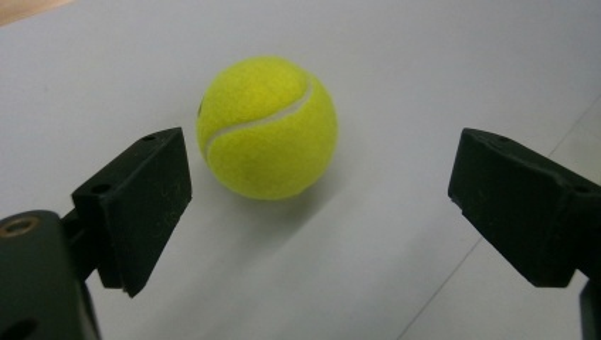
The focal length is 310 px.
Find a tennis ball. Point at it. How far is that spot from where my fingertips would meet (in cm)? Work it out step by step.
Where the fingertips would meet: pixel (314, 156), depth ≈ 10.8 cm
Tennis ball: pixel (265, 123), depth ≈ 11.8 cm
Forward = object depth − fingertip depth = 11.8 − 10.8 = 1.0 cm
Right of the fingertips ≈ -1.8 cm
Down from the fingertips ≈ -1.3 cm
Total distance = √(forward² + right² + down²) = √(1.0² + (-1.8)² + (-1.3)²) = 2.4 cm
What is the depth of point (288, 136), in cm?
12.0
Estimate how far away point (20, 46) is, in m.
0.200
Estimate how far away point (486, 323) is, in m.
0.151
